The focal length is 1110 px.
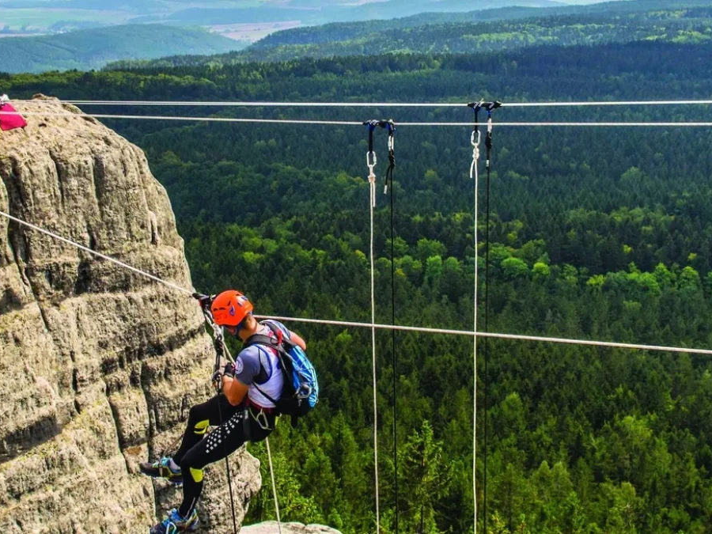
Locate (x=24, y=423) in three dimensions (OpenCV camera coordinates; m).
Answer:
(-4.59, 2.17, 15.20)

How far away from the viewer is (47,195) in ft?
51.9

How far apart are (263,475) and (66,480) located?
2763 centimetres

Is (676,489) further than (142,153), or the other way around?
(676,489)

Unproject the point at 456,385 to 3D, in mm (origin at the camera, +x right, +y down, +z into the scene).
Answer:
(5294, 6286, 59024)

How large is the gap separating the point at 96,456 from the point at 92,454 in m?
0.09

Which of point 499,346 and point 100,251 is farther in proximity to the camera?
point 499,346

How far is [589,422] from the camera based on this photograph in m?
57.7

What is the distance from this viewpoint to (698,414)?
2278 inches

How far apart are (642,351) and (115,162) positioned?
180ft

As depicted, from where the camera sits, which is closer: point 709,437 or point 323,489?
point 323,489

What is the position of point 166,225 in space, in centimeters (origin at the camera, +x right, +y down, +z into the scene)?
(-312, -68, 1819)

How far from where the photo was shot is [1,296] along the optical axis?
15177mm

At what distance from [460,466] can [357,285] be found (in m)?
29.6

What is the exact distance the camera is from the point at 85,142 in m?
16.6

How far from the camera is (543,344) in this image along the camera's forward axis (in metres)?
66.4

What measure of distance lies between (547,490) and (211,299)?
35.6 metres

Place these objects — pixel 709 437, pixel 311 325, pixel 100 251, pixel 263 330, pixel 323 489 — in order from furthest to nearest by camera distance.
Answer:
pixel 311 325 > pixel 709 437 > pixel 323 489 > pixel 100 251 > pixel 263 330

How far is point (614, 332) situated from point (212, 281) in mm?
26735

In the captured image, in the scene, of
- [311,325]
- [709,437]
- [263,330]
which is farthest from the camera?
[311,325]

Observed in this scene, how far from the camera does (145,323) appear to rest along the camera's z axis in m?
17.3

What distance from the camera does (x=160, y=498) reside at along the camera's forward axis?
17.4 metres

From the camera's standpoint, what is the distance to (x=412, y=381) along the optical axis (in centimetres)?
5862
